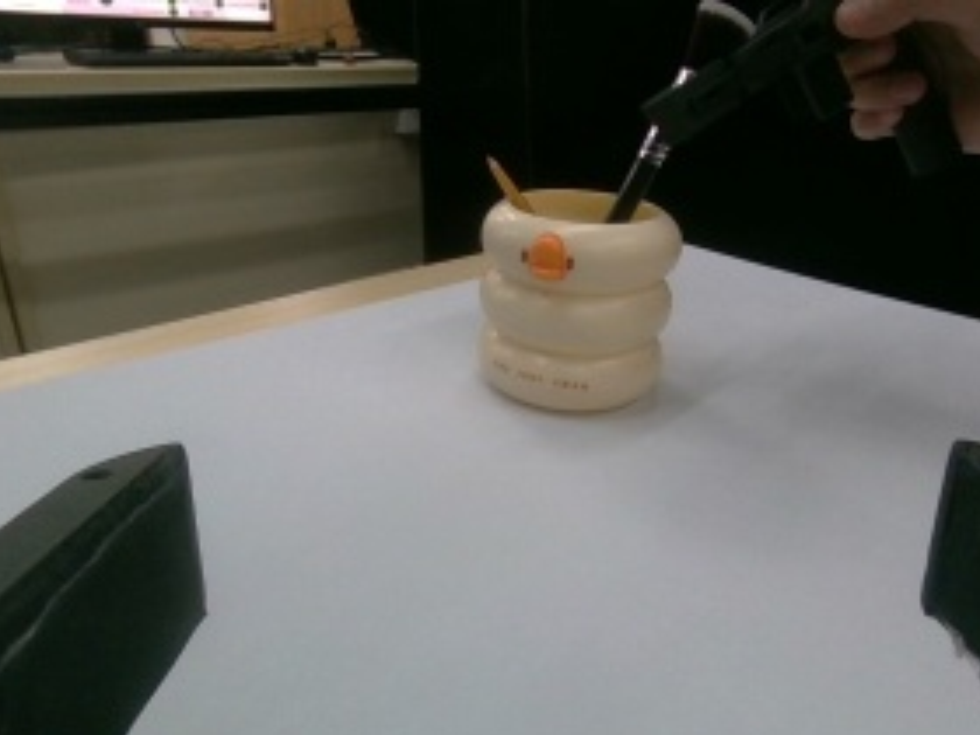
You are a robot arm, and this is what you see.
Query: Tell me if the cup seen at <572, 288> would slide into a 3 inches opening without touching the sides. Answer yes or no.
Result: No.
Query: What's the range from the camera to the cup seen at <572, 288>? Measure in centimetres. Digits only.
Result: 36
